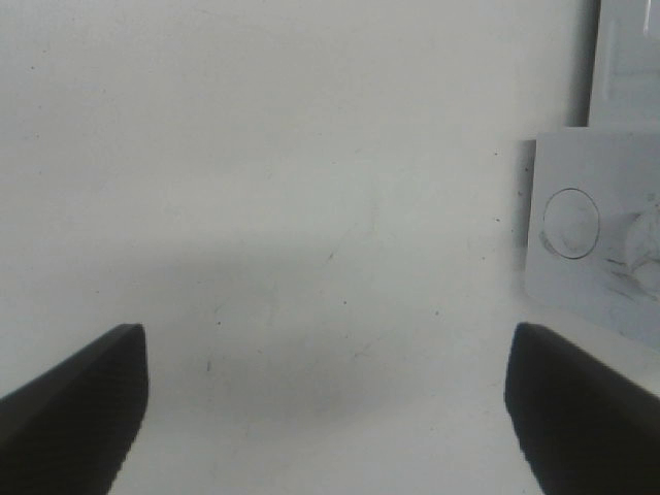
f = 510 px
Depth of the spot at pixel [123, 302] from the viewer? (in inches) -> approx. 9.4 inches
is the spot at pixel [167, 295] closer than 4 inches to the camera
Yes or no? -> no
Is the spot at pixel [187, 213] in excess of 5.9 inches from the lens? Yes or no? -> yes
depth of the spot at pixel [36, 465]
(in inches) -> approx. 3.0 inches
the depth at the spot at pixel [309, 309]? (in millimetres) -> approx. 272 millimetres
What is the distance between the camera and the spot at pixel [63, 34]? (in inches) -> approx. 8.4 inches
